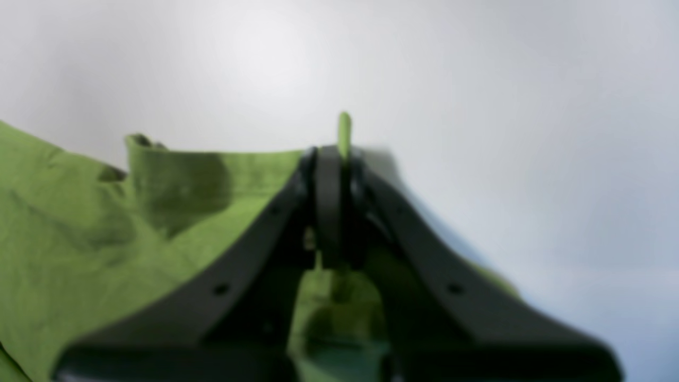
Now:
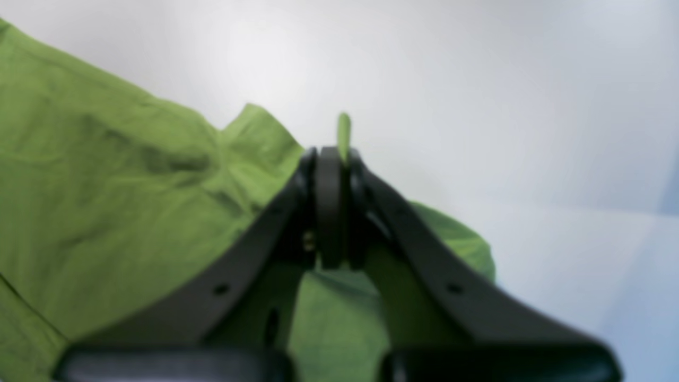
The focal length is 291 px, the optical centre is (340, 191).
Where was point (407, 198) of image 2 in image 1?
hidden
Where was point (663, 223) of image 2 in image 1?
out of view
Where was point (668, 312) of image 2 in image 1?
out of view
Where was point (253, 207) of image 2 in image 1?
hidden
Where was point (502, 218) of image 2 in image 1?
[537, 285]
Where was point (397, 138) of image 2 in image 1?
hidden
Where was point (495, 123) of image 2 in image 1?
[515, 143]
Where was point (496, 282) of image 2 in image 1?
hidden
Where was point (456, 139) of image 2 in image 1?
[455, 173]
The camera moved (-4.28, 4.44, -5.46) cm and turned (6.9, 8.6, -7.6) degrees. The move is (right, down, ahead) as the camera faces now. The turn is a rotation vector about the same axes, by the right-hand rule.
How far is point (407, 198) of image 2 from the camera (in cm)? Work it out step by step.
Match in image 1: hidden, so can't triangulate
Depth by eye ≈ 18.0 cm
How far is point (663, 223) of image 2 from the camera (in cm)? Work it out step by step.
Match in image 1: out of view, so can't triangulate
Depth by eye ≈ 16.5 cm
